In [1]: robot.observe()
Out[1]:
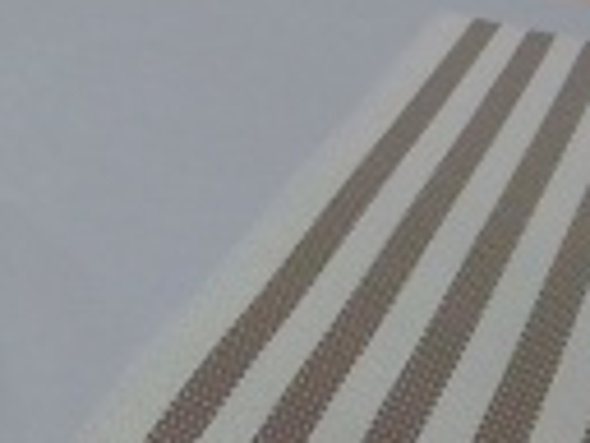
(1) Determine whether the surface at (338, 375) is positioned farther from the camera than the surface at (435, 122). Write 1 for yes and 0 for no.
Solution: 0
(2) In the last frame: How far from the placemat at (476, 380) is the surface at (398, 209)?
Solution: Around 2.9 inches.
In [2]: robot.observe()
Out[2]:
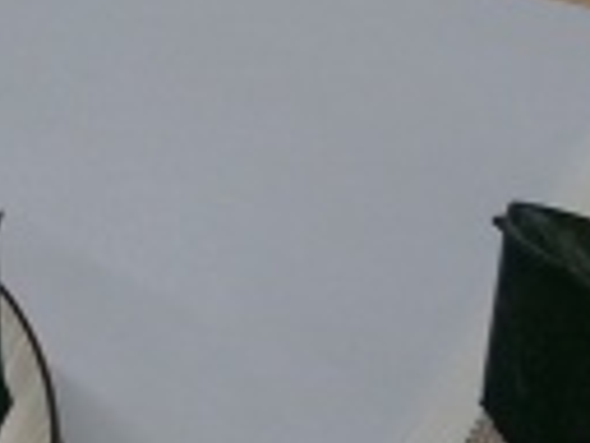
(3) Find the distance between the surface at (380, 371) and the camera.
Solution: Around 10.5 inches.
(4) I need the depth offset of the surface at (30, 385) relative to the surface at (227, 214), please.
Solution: Around -4.3 inches.
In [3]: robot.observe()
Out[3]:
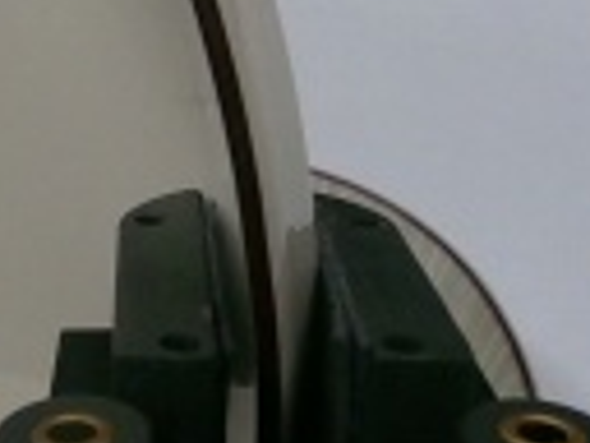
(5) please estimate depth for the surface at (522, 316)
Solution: Around 9.2 inches.
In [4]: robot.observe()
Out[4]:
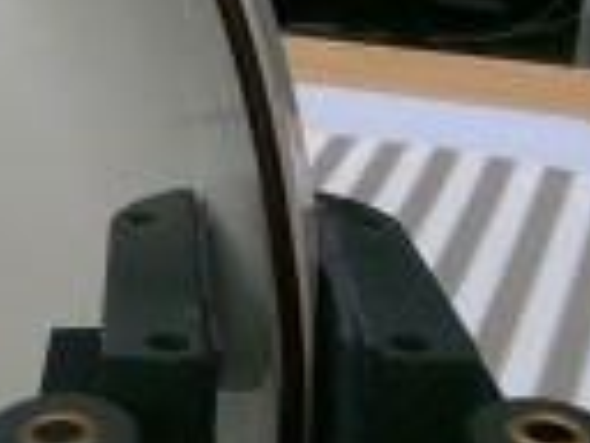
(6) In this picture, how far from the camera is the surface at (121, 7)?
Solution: Around 4.8 inches.
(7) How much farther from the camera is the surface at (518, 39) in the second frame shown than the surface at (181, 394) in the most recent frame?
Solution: 13.3 inches.
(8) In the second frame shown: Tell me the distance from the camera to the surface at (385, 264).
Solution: Around 11.8 inches.
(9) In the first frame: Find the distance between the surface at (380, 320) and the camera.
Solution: Around 10.9 inches.
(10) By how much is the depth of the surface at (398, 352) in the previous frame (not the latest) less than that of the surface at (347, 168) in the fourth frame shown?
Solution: 13.4 inches.
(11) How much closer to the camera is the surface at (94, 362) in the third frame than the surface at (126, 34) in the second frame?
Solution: 12.1 inches.
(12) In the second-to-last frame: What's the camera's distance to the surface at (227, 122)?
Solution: Around 3.3 inches.
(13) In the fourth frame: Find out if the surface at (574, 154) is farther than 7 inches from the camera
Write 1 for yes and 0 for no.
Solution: 1
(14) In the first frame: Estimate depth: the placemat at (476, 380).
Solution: Around 10.3 inches.
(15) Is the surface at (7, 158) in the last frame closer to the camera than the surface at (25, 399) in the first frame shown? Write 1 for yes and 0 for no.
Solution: 1
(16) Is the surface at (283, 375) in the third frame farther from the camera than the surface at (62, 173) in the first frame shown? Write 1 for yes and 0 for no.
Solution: 0
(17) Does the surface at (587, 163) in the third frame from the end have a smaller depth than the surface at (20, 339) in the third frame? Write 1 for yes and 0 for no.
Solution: 0
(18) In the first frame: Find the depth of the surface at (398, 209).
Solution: Around 12.5 inches.
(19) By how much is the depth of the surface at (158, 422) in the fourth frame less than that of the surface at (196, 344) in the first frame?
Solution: 7.3 inches.
